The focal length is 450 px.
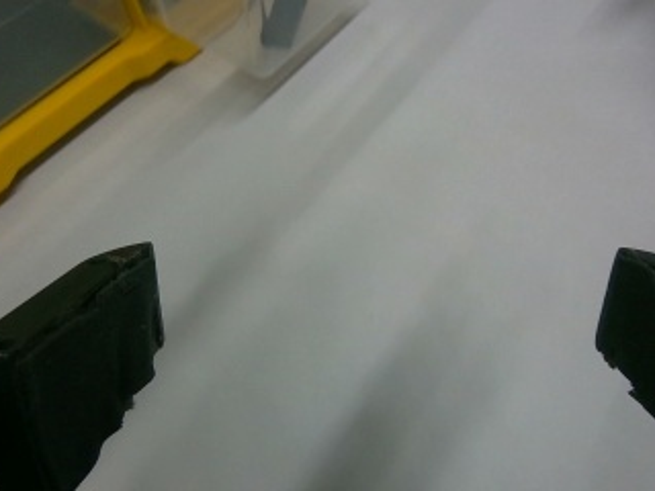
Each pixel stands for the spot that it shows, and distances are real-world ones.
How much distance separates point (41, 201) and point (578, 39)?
1.058ft

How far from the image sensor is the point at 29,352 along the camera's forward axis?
5.7cm

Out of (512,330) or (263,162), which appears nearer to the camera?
(512,330)

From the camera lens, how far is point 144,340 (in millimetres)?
79

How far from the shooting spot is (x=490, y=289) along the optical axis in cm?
19.5

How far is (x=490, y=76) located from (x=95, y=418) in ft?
0.87

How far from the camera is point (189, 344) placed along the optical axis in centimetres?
18.5

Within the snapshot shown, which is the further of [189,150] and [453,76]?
[453,76]

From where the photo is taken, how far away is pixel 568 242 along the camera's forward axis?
0.20 meters

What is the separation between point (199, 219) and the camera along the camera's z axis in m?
0.21

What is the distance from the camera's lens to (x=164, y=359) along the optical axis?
0.597 feet

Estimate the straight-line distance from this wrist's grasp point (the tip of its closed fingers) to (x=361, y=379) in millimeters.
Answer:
83

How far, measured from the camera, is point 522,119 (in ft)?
0.80

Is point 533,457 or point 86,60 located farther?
point 86,60

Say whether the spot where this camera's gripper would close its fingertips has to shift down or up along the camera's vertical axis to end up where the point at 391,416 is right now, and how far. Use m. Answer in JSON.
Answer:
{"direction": "down", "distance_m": 0.064}

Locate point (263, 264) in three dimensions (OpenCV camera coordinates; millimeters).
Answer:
(-29, 9, 202)

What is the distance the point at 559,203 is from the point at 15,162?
26.5cm

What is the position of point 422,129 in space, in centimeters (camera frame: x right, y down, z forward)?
(5.2, -6.3, 24.0)

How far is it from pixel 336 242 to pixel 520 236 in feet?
0.29

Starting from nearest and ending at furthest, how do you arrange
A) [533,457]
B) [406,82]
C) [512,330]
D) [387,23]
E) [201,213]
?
[533,457] < [512,330] < [201,213] < [406,82] < [387,23]

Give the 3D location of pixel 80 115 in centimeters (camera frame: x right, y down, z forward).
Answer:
(-12.8, -6.8, 23.3)

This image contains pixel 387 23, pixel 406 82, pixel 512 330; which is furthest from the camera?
pixel 387 23

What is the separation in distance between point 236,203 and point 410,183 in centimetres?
8.7

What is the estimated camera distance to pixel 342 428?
0.17 metres

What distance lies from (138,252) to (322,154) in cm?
16.3

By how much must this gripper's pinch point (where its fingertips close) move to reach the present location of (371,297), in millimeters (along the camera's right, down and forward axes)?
(7, 21, 82)

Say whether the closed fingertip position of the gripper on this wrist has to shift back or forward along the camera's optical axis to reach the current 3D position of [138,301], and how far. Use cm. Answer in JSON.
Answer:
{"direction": "back", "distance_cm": 3.4}
